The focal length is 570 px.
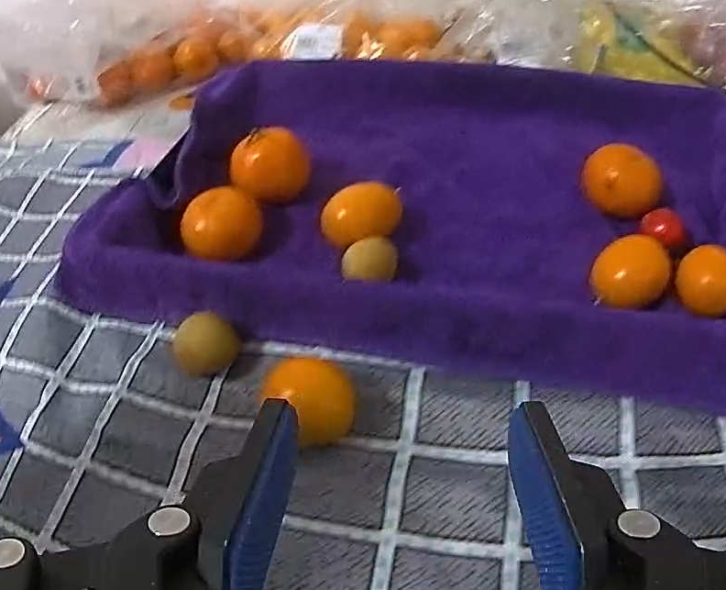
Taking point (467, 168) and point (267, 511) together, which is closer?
point (267, 511)

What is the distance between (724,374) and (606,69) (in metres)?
0.24

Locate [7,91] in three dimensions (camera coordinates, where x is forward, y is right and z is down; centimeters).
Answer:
(53.3, -41.9, -22.9)

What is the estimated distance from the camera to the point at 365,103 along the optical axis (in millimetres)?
364

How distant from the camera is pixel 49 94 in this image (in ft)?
1.43

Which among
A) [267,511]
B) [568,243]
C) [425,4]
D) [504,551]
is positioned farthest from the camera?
[425,4]

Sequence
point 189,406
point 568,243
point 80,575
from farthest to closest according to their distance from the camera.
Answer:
point 568,243, point 189,406, point 80,575

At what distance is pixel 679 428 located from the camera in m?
0.19

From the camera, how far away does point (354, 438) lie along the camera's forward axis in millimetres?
213

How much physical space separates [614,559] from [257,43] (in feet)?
1.55

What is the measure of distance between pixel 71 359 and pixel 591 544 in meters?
0.26

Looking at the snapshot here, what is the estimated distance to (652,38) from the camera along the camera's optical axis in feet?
1.06

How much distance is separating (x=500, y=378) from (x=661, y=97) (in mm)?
224

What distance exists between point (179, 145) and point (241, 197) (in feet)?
0.25

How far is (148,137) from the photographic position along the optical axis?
1.298ft

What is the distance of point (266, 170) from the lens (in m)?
0.29

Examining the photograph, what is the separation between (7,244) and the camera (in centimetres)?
32.8

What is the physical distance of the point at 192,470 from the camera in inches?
8.20

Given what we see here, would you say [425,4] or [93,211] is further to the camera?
[425,4]

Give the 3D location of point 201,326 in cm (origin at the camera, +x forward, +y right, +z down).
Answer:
(23.2, -6.8, 1.3)

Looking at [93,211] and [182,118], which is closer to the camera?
[93,211]

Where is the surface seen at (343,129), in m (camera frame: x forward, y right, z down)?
(0.360, -0.014, -0.108)

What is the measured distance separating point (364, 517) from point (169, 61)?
1.377 ft
